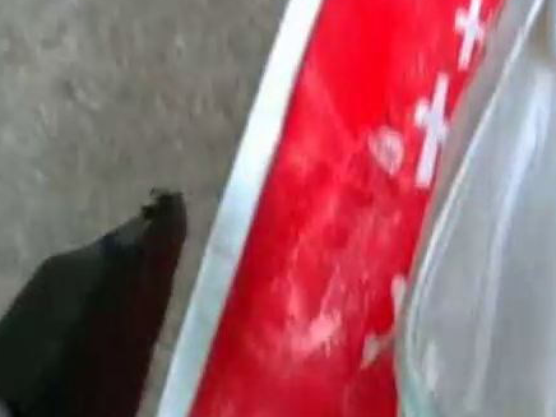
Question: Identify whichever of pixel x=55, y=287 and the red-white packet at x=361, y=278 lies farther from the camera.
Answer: red-white packet at x=361, y=278

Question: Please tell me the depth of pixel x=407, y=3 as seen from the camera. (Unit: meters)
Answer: 0.156

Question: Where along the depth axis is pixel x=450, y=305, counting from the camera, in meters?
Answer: 0.128

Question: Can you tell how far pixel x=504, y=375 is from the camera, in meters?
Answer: 0.131

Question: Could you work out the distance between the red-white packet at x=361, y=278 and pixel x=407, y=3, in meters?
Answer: 0.054

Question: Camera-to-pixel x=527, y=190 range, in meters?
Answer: 0.134

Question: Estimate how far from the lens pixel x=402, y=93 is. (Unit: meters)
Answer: 0.152

